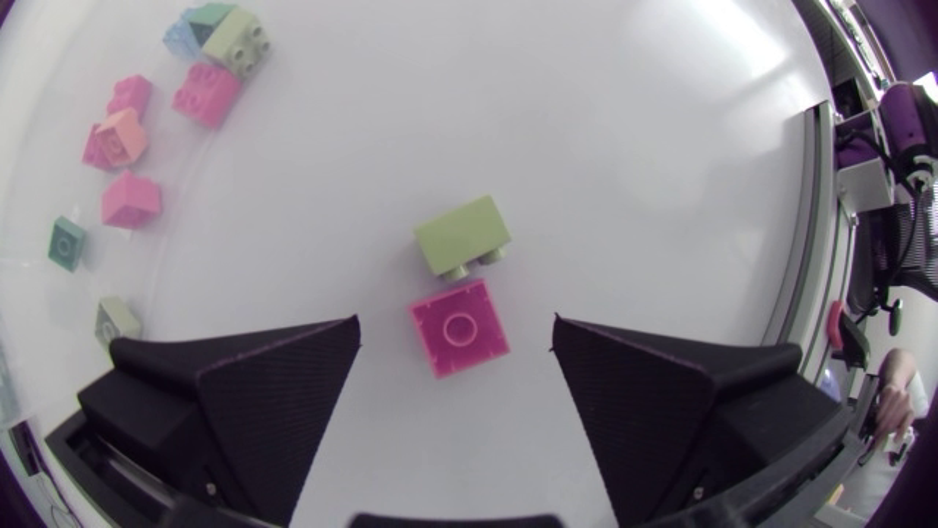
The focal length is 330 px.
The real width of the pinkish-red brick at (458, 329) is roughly 3.1 centimeters.
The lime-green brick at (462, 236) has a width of 2.0 centimeters.
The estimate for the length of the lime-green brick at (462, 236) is 3.1 centimeters.
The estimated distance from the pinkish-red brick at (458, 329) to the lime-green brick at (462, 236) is 3.8 centimeters.
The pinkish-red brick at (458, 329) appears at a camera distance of 12.8 centimeters.
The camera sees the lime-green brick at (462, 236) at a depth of 11.9 centimeters.
